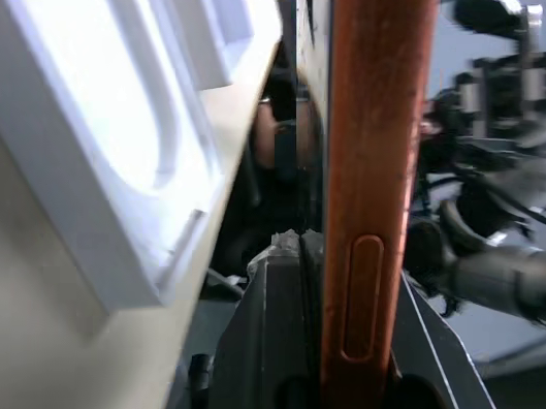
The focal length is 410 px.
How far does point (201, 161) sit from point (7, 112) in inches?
3.99

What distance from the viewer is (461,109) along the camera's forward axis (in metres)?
0.29

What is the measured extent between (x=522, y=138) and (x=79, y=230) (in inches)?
10.79

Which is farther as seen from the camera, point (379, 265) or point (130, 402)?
point (130, 402)

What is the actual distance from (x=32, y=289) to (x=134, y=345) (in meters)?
0.06

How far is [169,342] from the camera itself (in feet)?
0.61

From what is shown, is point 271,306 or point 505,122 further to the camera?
point 505,122

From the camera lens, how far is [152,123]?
18.2 cm

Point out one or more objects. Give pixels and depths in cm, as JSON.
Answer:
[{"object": "phone", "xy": [372, 165], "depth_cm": 5.3}, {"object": "moulded tray", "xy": [140, 124], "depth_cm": 17.4}]

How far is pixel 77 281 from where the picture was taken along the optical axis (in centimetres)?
13.4

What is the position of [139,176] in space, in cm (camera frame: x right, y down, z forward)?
(-5.5, -1.2, 16.9)

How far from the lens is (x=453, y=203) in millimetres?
356

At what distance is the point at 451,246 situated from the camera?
1.197ft

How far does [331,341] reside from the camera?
5.6 cm

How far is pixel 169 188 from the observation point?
0.564ft

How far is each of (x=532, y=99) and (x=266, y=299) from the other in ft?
0.87

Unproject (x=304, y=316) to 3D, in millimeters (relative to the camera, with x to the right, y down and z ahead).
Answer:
(5, 18, 66)
